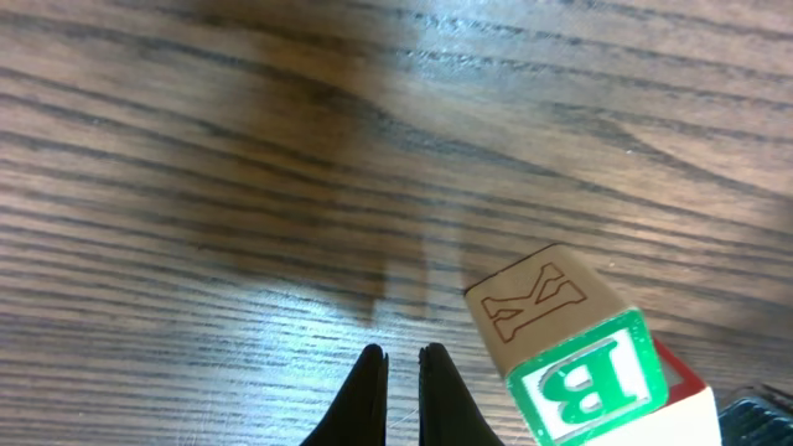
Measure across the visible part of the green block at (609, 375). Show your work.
Physical size ≈ 2.9 cm
Endpoints: (524, 417), (656, 353)
Apparent size = √((656 − 524)² + (417 − 353)²) = 147 px
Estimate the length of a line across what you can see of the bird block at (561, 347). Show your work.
Physical size ≈ 2.8 cm
Endpoints: (505, 376), (638, 310)
Apparent size = √((638 − 505)² + (376 − 310)²) = 148 px
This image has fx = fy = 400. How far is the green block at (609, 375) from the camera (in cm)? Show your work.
Distance = focal length × physical size / apparent size = 400 × 2.9 / 147 = 7.9 cm
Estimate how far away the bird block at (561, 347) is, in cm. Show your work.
Distance = focal length × physical size / apparent size = 400 × 2.8 / 148 = 7.6 cm
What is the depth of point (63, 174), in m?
0.083
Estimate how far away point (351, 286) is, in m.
0.101
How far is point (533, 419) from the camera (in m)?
0.084
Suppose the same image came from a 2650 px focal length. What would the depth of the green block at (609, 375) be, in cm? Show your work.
Distance = focal length × physical size / apparent size = 2650 × 2.9 / 147 = 52.3 cm
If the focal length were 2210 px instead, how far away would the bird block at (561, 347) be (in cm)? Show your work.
Distance = focal length × physical size / apparent size = 2210 × 2.8 / 148 = 41.8 cm
